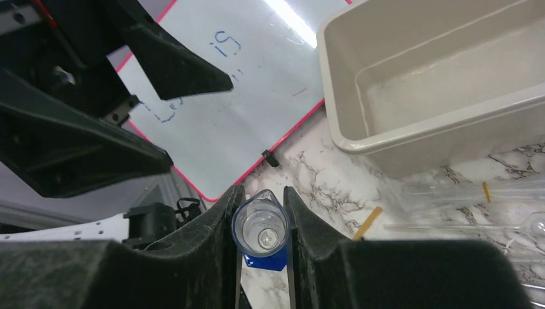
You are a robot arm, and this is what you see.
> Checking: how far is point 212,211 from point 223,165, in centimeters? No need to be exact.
41 centimeters.
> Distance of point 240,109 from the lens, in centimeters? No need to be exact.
49 centimeters.
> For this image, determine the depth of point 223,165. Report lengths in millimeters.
513 millimeters.
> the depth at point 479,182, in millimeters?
323 millimeters.
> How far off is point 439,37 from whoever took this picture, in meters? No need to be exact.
0.38 meters.
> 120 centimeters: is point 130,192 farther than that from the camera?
Nope.
